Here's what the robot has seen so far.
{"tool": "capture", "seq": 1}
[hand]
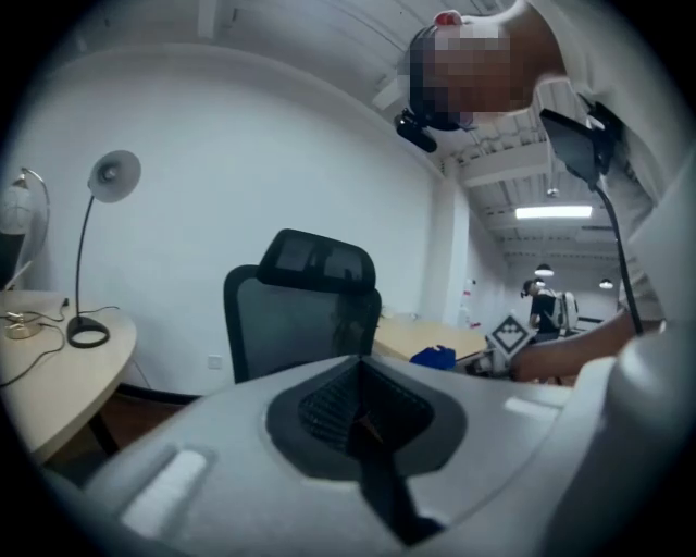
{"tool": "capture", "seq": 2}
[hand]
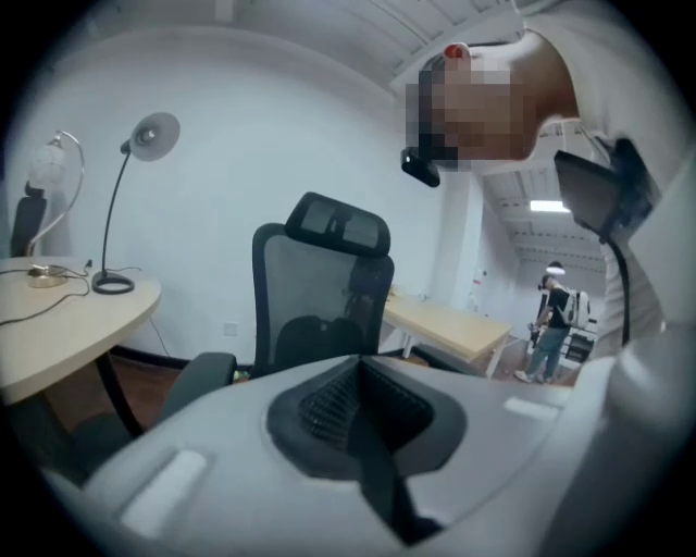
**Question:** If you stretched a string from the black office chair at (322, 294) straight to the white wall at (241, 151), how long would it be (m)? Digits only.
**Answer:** 0.909

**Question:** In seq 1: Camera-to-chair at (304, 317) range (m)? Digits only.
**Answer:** 0.373

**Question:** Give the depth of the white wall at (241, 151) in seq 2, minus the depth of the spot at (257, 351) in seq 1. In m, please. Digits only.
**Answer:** 0.321

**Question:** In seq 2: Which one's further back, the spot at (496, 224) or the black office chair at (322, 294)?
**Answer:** spot at (496, 224)

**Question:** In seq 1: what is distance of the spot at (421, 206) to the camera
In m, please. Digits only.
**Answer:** 1.405

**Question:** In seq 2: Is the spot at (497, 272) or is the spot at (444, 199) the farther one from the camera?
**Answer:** spot at (497, 272)

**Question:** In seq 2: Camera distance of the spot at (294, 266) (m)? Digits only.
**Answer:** 0.397

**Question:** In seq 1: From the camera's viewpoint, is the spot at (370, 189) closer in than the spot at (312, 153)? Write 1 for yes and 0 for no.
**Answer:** 0

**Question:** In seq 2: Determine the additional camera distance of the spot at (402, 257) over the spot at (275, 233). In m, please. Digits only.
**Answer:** 0.886

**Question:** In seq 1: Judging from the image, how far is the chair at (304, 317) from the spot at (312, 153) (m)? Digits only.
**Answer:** 1.004

